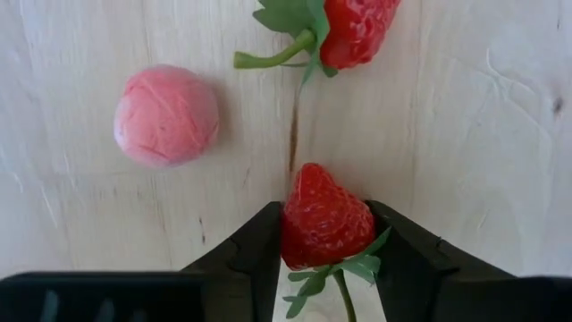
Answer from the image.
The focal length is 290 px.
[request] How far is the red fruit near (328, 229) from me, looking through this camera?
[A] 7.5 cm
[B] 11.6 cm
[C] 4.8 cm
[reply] A
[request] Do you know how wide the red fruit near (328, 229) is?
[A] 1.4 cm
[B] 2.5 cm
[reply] B
